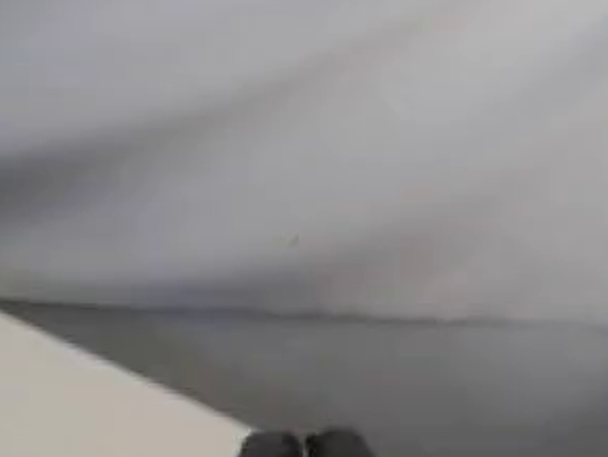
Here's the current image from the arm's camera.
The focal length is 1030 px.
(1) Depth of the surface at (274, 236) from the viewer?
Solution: 95.5 cm
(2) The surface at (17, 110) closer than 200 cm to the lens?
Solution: yep
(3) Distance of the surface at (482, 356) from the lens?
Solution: 102.2 cm
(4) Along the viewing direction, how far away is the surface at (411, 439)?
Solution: 105.1 cm
